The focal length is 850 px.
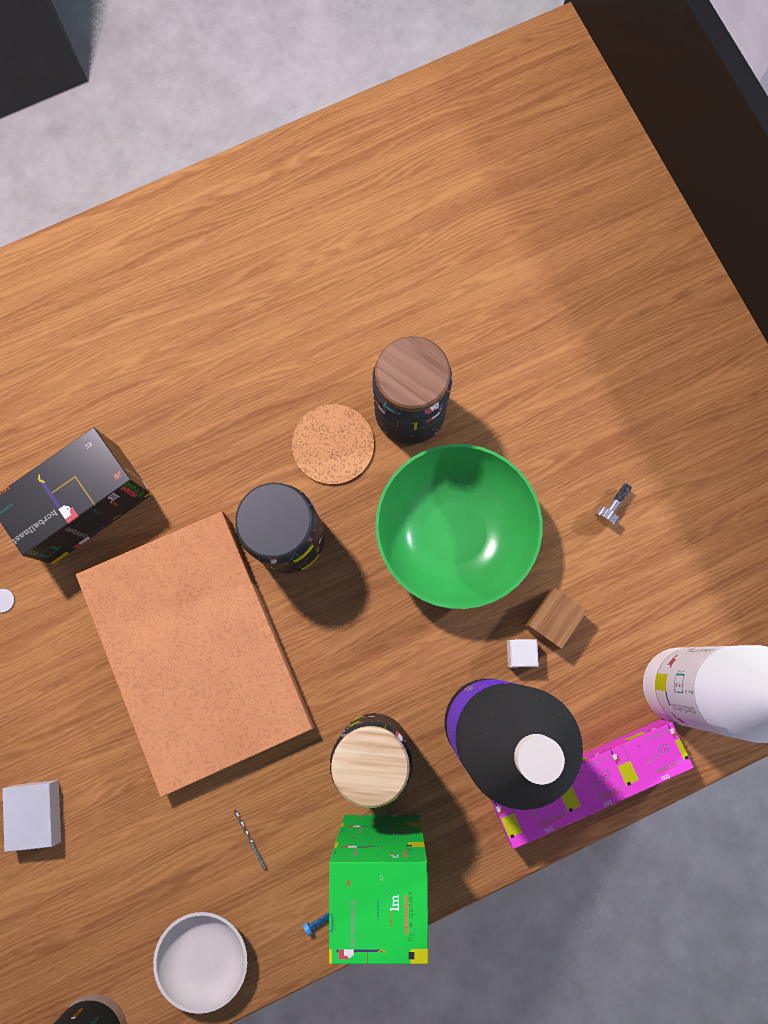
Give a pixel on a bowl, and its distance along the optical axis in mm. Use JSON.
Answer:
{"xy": [459, 526], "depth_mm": 883}

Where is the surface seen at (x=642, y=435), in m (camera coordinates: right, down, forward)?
(0.274, -0.081, 0.901)

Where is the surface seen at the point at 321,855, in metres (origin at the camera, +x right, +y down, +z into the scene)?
(-0.061, 0.337, 0.834)

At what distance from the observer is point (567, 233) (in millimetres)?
940

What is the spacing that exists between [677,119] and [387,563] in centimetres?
55.8

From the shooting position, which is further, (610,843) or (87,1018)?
(610,843)

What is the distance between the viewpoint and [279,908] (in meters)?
0.826

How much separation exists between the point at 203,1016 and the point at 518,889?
85.1cm

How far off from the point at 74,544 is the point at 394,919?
486 mm

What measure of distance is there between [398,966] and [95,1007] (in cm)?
85.2

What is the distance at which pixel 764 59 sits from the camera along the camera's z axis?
1.452 meters

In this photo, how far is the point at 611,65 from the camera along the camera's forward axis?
3.170 ft

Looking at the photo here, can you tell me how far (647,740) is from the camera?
81.1cm

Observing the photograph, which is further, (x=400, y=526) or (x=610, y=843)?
(x=610, y=843)

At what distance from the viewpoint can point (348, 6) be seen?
1.832 meters

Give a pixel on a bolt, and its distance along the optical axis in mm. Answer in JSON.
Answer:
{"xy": [613, 507], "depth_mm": 871}

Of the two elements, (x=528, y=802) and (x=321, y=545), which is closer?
(x=528, y=802)

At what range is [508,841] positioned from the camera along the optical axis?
2.722ft

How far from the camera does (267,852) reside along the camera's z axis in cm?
83.5
